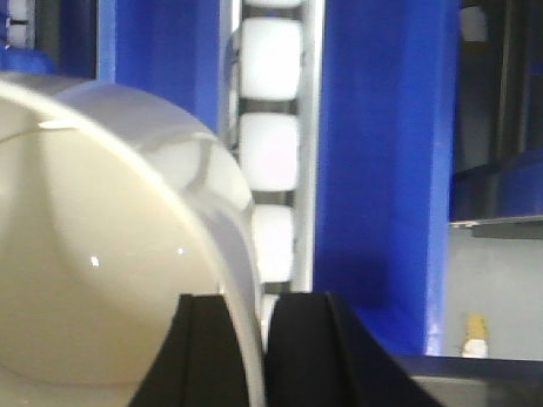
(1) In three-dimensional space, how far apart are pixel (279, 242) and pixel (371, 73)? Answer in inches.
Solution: 21.2 inches
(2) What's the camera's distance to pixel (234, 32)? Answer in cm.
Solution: 22.0 centimeters
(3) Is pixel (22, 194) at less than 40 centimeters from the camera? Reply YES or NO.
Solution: YES
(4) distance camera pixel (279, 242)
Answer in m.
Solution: 0.225 meters
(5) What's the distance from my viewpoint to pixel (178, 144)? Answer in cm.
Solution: 11.1 centimeters
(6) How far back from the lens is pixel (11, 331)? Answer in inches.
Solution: 6.6 inches
